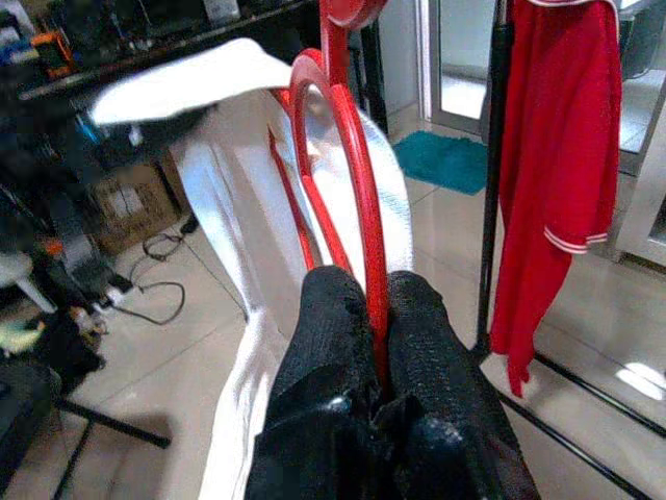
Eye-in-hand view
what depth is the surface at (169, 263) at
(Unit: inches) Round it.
Approx. 59 in

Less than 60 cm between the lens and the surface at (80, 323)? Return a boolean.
False

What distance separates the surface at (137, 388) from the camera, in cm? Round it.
Approx. 109 cm

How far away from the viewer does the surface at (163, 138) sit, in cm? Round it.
Approx. 20 cm

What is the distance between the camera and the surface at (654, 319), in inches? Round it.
Approx. 39 in

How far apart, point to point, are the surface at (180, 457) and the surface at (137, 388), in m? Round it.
Approx. 0.26 m

